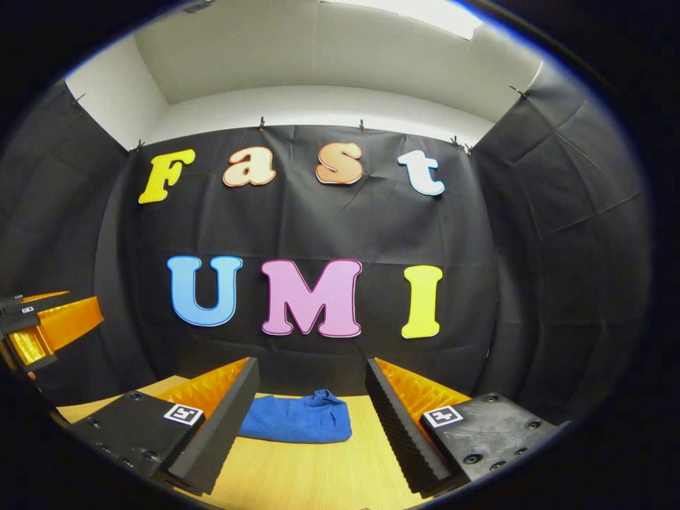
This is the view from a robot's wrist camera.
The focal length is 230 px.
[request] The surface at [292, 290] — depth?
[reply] 75.6cm
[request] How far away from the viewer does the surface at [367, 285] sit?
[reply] 77.7cm
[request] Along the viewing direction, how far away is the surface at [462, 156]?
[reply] 100.3cm
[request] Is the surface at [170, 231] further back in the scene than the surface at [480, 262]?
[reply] no
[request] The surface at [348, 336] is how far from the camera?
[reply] 73.9cm
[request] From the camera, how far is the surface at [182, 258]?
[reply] 71.7cm
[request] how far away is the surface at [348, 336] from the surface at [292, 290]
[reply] 26.8cm
